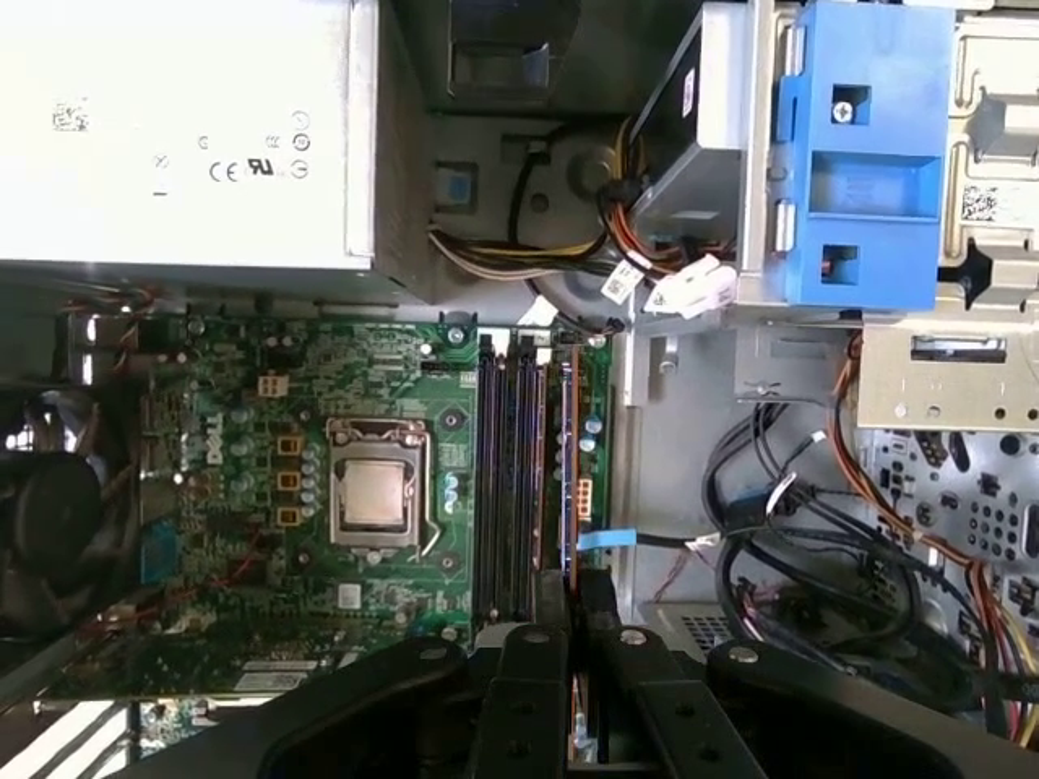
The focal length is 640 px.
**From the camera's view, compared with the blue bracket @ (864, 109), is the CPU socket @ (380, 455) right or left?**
left

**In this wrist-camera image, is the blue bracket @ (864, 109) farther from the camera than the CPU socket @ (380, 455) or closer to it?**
closer

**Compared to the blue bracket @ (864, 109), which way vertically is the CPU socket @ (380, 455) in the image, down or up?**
down

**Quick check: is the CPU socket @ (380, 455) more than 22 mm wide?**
Yes

